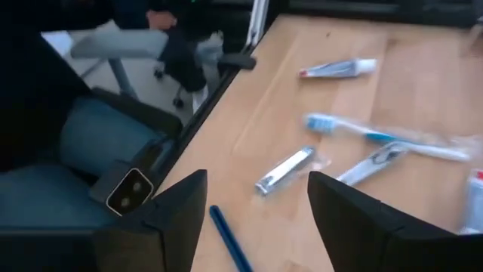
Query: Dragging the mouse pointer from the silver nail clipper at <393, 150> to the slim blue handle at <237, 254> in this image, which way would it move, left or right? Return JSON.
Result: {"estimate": "left"}
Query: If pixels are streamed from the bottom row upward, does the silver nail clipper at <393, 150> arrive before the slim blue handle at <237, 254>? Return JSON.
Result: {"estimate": "no"}
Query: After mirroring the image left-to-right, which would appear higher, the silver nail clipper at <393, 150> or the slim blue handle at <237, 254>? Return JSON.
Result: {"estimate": "the silver nail clipper"}
